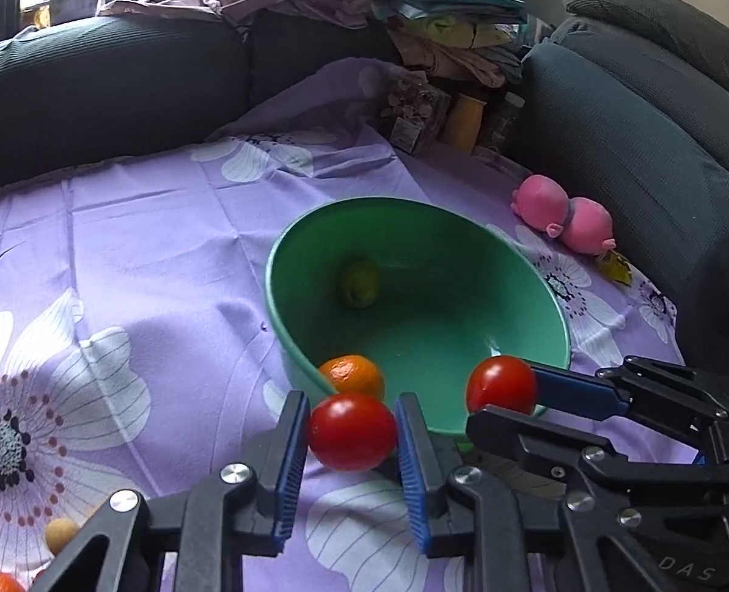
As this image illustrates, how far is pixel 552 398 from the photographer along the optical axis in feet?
0.464

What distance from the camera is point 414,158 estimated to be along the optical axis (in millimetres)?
571

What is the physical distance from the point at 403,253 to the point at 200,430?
0.215 meters

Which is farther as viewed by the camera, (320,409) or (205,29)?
(205,29)

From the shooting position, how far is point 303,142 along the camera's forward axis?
50.5 cm

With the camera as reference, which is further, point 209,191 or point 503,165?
point 503,165

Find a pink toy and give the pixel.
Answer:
(563, 213)

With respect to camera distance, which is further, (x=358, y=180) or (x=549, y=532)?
(x=358, y=180)

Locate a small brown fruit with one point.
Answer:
(62,534)

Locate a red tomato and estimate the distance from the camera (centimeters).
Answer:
(352, 431), 10.4 centimeters

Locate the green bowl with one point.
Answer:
(294, 350)

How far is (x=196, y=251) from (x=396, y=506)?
0.861 feet

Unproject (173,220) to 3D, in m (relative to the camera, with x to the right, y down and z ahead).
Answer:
(-0.188, -0.076, 0.333)

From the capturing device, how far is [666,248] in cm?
50.7

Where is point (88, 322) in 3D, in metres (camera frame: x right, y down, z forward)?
(-0.188, 0.016, 0.204)

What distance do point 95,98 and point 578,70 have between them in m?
0.922

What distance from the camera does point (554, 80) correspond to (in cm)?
64.1

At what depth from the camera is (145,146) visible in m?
0.435

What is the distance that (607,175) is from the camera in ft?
1.893

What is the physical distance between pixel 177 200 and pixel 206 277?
0.130 meters

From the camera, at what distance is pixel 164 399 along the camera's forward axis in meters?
0.193
